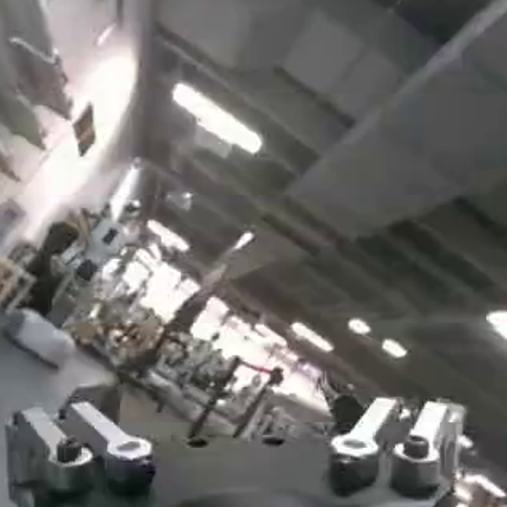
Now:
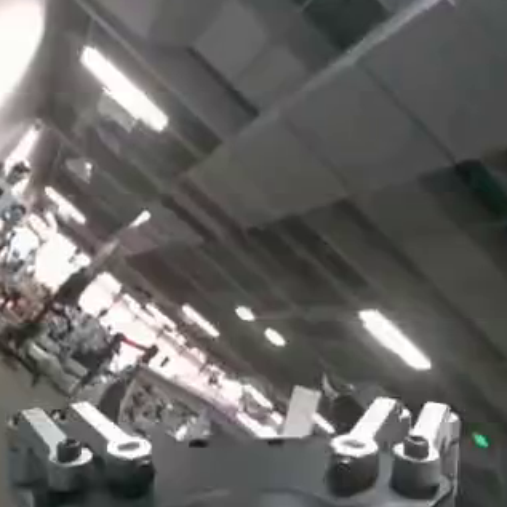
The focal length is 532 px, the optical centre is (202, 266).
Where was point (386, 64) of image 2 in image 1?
[492, 54]
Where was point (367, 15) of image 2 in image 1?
[467, 3]
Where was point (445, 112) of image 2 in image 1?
out of view
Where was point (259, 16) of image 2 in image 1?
[347, 27]
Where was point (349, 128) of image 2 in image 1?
[457, 125]
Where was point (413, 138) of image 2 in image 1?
out of view
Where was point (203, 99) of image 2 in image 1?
[297, 117]
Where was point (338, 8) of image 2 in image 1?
[430, 5]
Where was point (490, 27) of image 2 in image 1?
out of view
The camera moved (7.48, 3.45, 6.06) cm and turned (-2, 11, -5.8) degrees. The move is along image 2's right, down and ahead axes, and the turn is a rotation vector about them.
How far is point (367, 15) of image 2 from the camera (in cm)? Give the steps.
In image 1: (467, 3)
Lens distortion: small
With the camera's turn undone = (467, 3) rotated by (2, -11, 5.8) degrees = (376, 22)
Disparity in x = 376 − 367 = 9 px, too small to triangulate
Estimated depth ≈ 384.5 cm
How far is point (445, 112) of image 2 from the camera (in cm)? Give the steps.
In image 1: out of view, so can't triangulate
Estimated depth ≈ 328.6 cm
